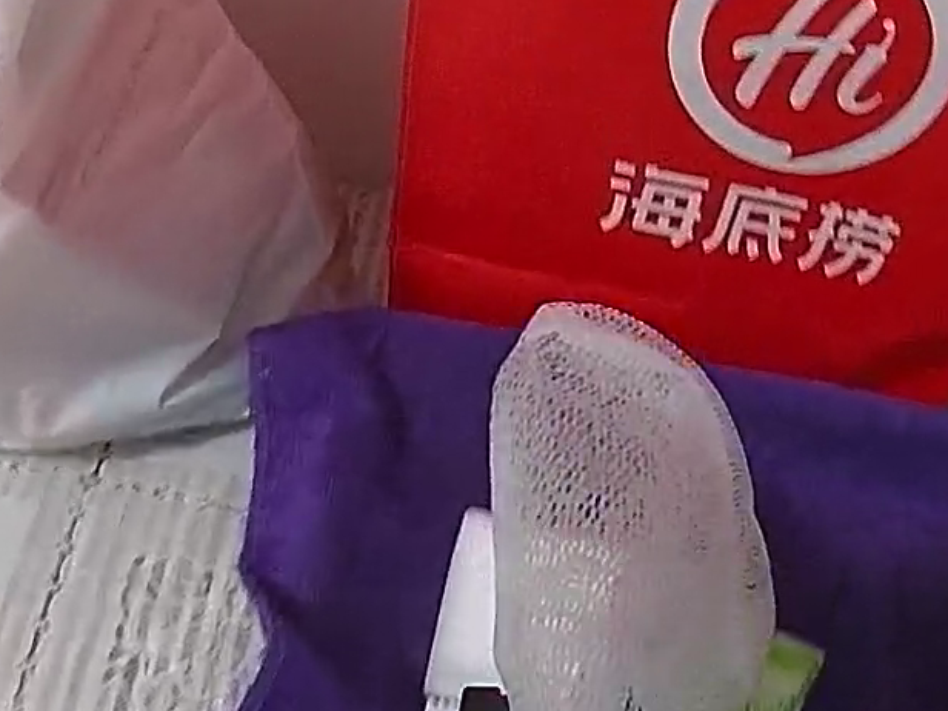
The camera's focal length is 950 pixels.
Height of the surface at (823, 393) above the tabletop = 4 centimetres
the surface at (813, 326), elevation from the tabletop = 5 centimetres
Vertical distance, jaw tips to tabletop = 13 centimetres
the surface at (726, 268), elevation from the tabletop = 7 centimetres
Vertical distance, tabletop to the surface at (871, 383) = 3 centimetres
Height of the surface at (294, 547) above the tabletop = 3 centimetres
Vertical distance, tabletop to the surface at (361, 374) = 4 centimetres
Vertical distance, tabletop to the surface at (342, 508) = 3 centimetres
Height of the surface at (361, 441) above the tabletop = 3 centimetres
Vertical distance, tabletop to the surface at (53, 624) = 0 centimetres
